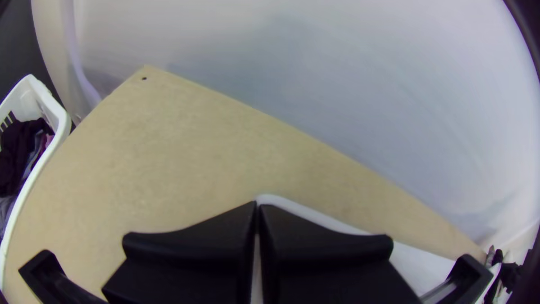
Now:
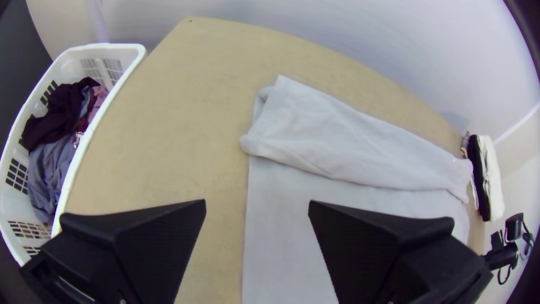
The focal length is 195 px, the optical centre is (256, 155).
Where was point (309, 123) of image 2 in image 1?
out of view
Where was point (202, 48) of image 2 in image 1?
[128, 167]
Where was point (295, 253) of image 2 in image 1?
out of view
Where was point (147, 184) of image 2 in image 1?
out of view
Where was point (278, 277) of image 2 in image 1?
out of view
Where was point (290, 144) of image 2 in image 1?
out of view
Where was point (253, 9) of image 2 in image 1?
[264, 68]
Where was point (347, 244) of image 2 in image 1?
on the gripper
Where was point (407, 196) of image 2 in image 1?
out of view
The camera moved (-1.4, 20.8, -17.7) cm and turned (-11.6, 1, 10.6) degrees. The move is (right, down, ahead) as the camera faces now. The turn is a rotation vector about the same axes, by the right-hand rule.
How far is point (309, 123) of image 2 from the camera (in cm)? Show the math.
Match in image 1: out of view, so can't triangulate
Depth by eye ≈ 26.8 cm
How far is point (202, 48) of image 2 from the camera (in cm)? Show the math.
Match in image 1: (128, 167)
Lens distortion: too large to triangulate
Depth by eye ≈ 32.4 cm
